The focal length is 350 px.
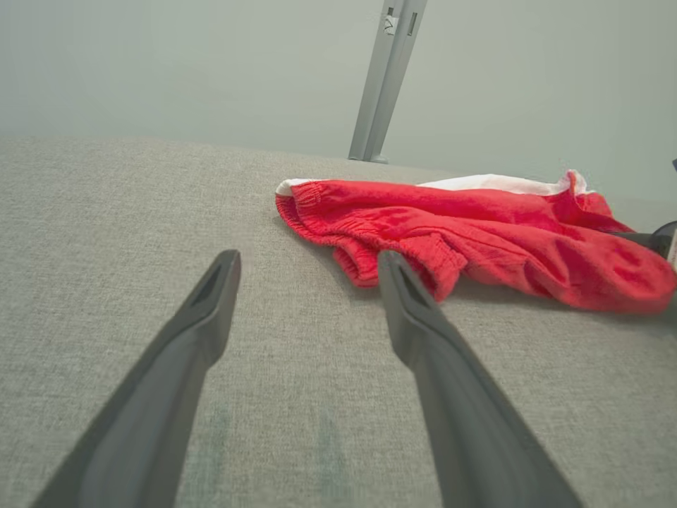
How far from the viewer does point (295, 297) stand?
0.200 metres

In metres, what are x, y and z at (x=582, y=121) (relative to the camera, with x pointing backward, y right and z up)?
(-0.738, 0.497, 0.270)

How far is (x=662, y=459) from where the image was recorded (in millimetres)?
178

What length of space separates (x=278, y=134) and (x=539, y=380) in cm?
61.4

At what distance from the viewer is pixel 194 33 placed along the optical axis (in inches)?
20.69

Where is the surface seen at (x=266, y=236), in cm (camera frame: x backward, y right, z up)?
(-23.6, -5.0, 1.1)

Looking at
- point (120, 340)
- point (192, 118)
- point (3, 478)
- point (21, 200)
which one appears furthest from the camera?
point (192, 118)

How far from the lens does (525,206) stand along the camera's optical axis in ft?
0.876

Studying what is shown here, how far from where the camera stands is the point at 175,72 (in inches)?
21.83

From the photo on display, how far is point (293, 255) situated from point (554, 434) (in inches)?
6.54

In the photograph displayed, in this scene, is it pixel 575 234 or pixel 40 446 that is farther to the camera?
pixel 575 234

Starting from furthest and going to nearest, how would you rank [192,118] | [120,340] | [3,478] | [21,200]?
[192,118] → [21,200] → [120,340] → [3,478]

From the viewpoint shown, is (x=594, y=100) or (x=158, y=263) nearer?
(x=158, y=263)

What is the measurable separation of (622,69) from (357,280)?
79.1cm

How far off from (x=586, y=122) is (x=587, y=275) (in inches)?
26.18

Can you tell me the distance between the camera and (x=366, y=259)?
0.214m

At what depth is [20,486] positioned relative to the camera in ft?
0.352

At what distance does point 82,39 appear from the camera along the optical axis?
1.588 ft

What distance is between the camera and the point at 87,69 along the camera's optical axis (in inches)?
20.20

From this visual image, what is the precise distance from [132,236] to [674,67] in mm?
974

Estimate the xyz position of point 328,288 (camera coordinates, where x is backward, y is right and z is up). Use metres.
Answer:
(-0.211, -0.006, -0.022)

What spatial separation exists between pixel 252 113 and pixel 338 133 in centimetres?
17.7
